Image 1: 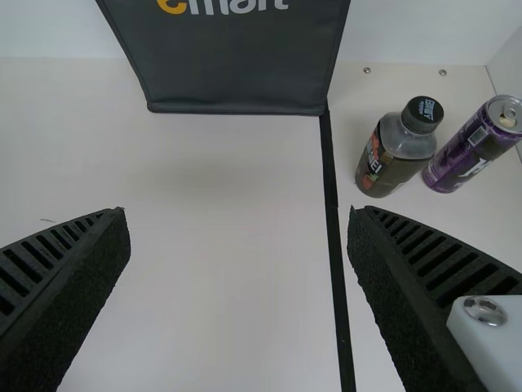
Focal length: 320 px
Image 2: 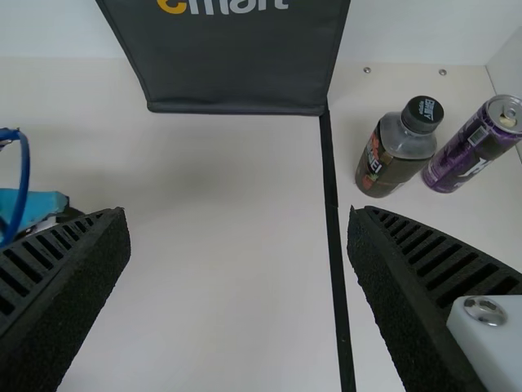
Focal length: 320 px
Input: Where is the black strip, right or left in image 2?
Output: right
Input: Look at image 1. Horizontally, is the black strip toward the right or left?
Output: right
